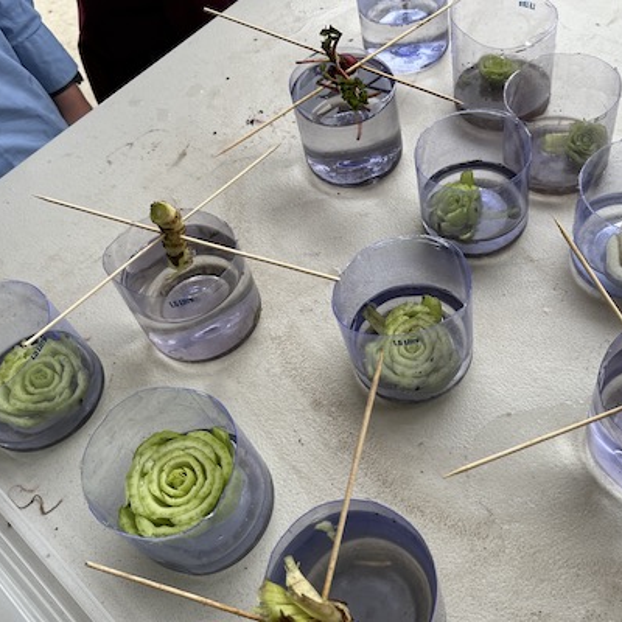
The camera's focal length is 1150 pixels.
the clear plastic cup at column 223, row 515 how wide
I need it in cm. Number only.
9.0

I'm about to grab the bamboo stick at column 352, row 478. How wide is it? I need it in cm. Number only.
0.3

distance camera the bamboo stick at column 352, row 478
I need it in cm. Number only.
55.6

